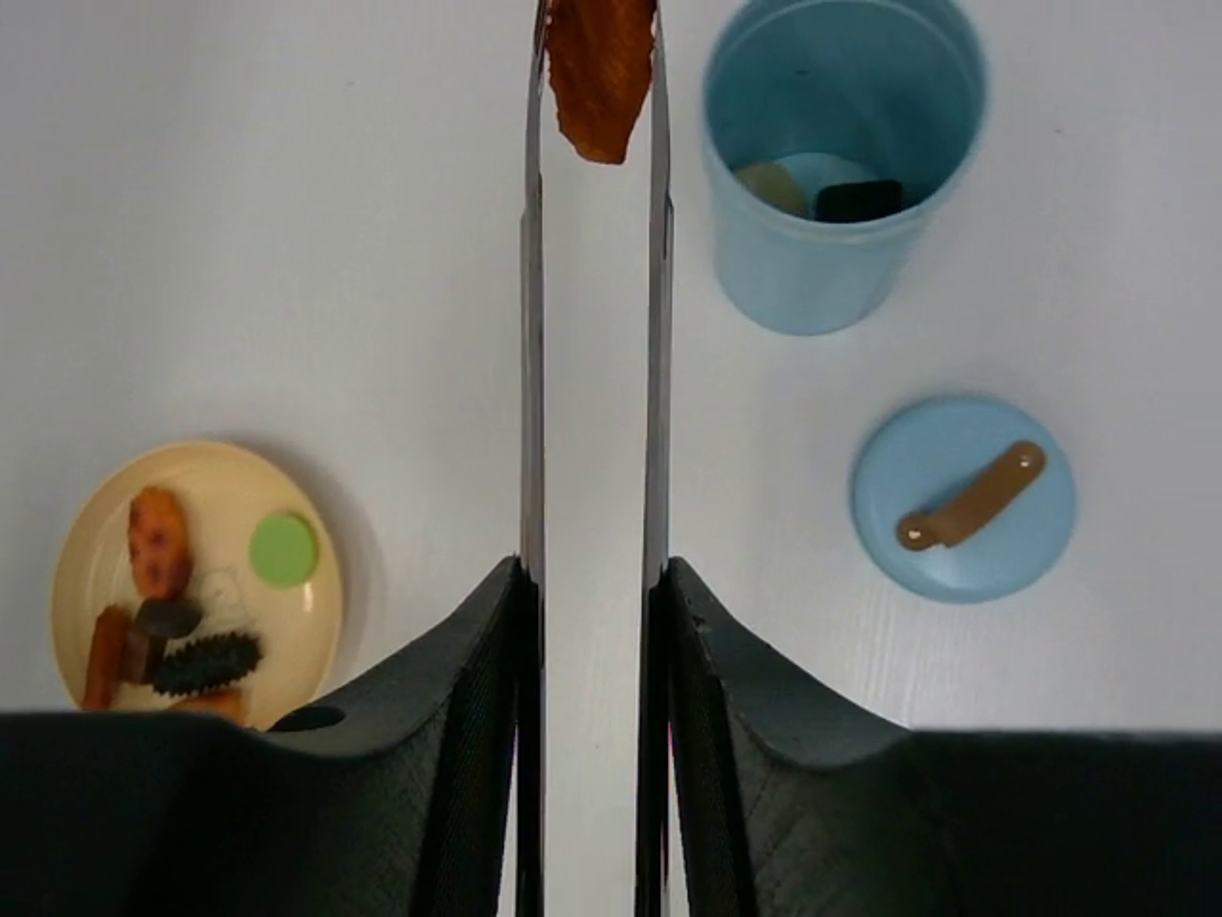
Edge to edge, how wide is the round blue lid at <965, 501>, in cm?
approx. 10.9 centimeters
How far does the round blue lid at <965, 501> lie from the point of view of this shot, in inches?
approx. 14.5 inches
